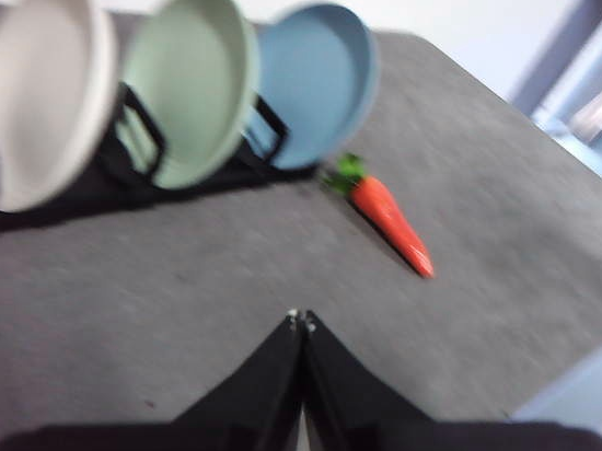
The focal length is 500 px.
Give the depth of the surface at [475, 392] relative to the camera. approx. 46.2 centimeters
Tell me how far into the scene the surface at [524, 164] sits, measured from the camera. approx. 83.8 centimeters
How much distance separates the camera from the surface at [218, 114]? approx. 48.5 centimeters
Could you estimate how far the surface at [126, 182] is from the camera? approx. 48.4 centimeters
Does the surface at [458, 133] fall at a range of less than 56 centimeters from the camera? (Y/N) N
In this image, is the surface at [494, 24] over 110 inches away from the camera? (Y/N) N
